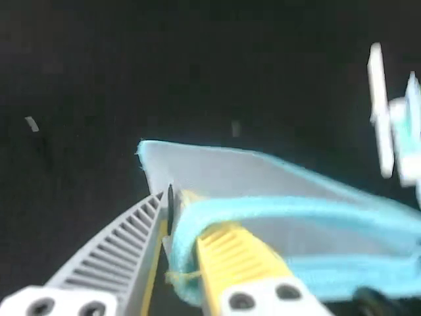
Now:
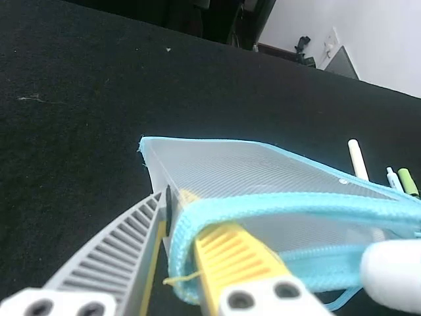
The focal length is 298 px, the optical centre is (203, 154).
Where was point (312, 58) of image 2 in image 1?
out of view
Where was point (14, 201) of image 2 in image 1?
[71, 175]
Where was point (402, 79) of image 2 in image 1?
out of view
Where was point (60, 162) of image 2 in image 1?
[96, 134]
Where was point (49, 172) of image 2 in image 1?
[90, 145]
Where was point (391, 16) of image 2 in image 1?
out of view
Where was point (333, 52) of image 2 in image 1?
out of view
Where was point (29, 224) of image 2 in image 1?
[88, 191]
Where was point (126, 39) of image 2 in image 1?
out of view
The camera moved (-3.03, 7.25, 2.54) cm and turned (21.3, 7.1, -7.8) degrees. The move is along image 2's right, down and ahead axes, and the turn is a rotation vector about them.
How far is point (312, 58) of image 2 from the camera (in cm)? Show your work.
In image 1: out of view, so can't triangulate
Depth by eye: about 129.8 cm
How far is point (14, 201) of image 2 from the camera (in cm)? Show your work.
In image 1: (71, 175)
Lens distortion: small
With the camera's turn undone = (71, 175) rotated by (-21.3, -7.1, 7.8) degrees = (-2, 276)
Disparity in y = 276 - 201 = 75 px
Pixels from centre = 276 - 154 = 122 px
Depth = (focal length * move down - pixels from centre * move ahead) / disparity = (298 * 7.25 - 122 * 2.54) / 75 = (2160.5 - 309.88) / 75 = 1850.62 / 75 = 24.7 cm
